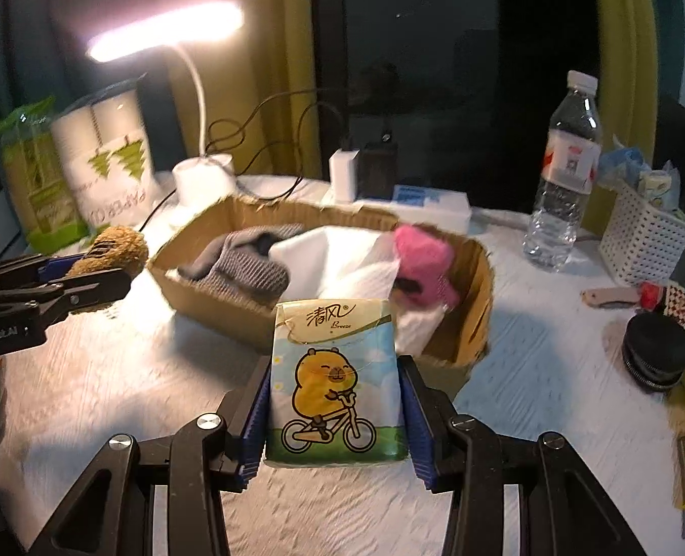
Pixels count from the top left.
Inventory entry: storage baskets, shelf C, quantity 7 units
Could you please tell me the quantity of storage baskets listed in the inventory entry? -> 7 units
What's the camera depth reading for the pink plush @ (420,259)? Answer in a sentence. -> Looking through the camera, the pink plush @ (420,259) is about 9 inches away.
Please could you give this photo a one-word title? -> Grasp
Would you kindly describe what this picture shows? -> A black gripper holds a small tissue pack with a cartoon animal on a bicycle, in front of a cardboard box of soft items on a white-covered table with a lit lamp and a plastic bottle.
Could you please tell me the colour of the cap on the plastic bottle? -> White
